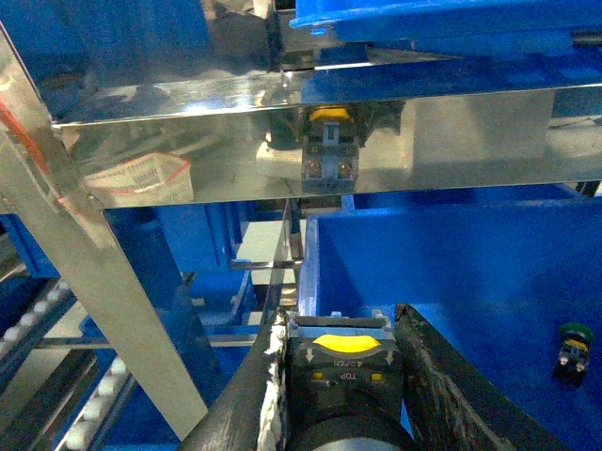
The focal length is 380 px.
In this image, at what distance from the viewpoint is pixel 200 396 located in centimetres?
25.9

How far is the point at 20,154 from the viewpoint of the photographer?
0.471 ft

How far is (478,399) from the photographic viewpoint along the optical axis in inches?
2.58

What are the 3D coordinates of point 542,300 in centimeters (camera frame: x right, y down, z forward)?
(36.3, 10.5, 58.7)

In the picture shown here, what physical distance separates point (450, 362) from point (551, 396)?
508 mm

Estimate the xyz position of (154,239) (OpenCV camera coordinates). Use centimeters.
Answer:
(-8.4, 0.3, 20.4)

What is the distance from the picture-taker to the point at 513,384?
482 millimetres

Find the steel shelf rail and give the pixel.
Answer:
(311,141)

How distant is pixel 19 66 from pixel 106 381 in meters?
0.538

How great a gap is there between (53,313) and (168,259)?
667 mm

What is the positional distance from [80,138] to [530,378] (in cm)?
55.6

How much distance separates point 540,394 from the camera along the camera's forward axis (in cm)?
46.9

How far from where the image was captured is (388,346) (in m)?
0.089

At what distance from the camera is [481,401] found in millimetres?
65

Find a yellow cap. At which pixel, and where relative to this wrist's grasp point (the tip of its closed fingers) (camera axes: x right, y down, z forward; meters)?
[342,346], offset (-0.001, 0.004, -0.012)

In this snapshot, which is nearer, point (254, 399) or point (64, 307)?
point (254, 399)

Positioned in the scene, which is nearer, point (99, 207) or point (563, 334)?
point (99, 207)

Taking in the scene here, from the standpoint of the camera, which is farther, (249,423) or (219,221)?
(219,221)

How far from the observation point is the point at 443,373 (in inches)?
2.82
